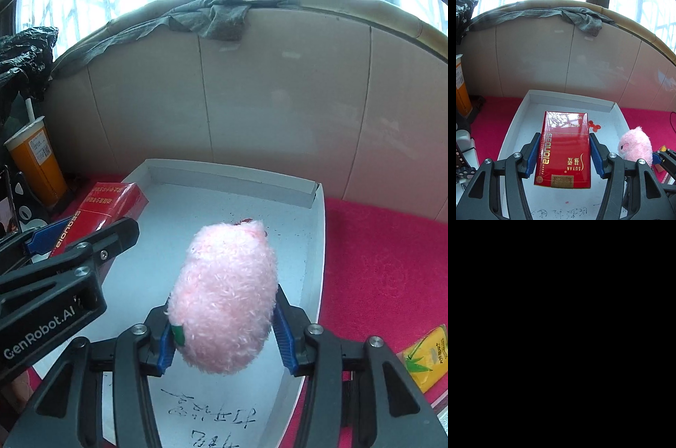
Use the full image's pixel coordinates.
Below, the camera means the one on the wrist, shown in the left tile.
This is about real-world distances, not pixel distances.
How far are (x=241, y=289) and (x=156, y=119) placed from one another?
0.285 meters

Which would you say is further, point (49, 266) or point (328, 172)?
point (328, 172)

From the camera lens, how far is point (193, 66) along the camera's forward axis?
0.208 metres

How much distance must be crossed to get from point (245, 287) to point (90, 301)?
59 mm

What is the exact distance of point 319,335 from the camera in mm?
65

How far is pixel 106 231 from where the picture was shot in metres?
0.105

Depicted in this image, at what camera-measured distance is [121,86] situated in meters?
0.240

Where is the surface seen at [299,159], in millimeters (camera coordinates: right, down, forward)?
(100, -87, 261)

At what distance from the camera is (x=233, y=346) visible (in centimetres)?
7.0

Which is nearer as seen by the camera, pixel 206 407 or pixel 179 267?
pixel 206 407

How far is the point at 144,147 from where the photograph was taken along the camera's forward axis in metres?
0.315

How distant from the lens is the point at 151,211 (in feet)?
0.909

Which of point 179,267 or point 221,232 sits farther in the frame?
point 179,267

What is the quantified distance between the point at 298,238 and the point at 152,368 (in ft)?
0.668

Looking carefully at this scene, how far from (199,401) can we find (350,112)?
0.328m

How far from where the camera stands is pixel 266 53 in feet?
0.580

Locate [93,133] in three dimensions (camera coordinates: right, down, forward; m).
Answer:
(-0.240, -0.170, 0.312)
